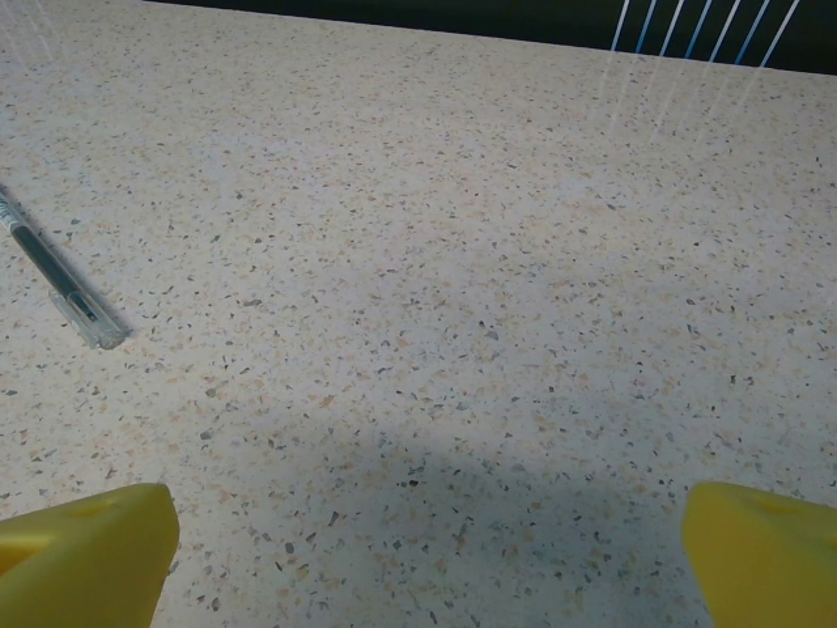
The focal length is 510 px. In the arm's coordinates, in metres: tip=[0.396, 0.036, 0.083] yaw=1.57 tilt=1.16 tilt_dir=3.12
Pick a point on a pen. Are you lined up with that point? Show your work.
Pen: pixel (94, 326)
Going straight down, the gripper lands at: (418, 599)
Gap right in the picture ≈ -0.132 m
Gap up in the picture ≈ 0.099 m
Picture right, in the arm's axes = (cos(yaw), sin(yaw)) = (cos(1.57), sin(1.57)) = (0.001, 1.000)
Picture up, in the arm's axes = (-sin(yaw), cos(yaw)) = (-1.000, 0.001)
Move = gap right × picture right + gap up × picture up = -0.132 × (0.001, 1.000) + 0.099 × (-1.000, 0.001) = (-0.099, -0.132) m
Target = tip + move = (0.396, 0.036) + (-0.099, -0.132) = (0.297, -0.096) m
Length of the move = √((-0.099)² + (-0.132)²) = 0.165 m
Lined up (within 0.02 m)? 0.165 ≥ 0.02, so no
